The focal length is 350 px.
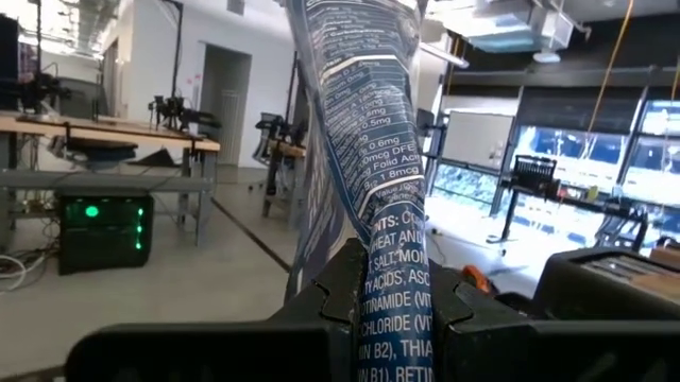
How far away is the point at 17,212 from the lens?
96.02 inches

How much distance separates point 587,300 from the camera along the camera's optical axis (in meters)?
0.390

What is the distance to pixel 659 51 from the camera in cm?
363.3

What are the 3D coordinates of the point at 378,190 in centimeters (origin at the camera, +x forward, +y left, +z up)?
(9.5, -1.0, 0.1)

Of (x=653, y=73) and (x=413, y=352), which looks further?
(x=653, y=73)

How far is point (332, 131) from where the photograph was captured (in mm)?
113

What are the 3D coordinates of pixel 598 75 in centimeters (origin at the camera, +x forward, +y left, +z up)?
(397.2, -298.0, 138.6)

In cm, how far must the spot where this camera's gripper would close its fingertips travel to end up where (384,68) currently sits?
6.3

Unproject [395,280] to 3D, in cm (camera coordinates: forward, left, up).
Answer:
(7.3, -1.1, -1.8)

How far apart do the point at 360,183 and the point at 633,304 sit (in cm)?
41.4

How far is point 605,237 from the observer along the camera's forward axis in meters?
3.644

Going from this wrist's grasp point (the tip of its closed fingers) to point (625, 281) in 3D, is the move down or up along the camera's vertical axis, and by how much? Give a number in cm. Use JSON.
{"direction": "down", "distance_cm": 8.2}

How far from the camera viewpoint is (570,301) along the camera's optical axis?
40.3 centimetres

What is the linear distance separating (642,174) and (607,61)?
1.364m

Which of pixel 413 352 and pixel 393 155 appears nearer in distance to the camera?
pixel 413 352

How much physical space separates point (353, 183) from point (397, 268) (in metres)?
0.035

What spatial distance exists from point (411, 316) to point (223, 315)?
2454mm

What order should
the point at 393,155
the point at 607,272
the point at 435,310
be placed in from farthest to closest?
the point at 607,272, the point at 393,155, the point at 435,310

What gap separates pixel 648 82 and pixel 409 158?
16.420 ft

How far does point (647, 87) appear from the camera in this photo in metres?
3.690

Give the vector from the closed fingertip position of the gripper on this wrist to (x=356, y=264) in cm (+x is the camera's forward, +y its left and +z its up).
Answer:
(-2.6, 0.7, 0.2)

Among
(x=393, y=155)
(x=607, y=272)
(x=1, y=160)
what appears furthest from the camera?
(x=1, y=160)

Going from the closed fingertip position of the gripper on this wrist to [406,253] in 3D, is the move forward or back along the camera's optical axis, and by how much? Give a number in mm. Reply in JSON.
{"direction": "back", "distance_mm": 32}

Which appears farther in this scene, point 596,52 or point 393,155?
point 596,52

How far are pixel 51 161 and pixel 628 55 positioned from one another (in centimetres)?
559.0

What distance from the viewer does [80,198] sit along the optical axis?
2.277 m

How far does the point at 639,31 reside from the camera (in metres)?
3.752
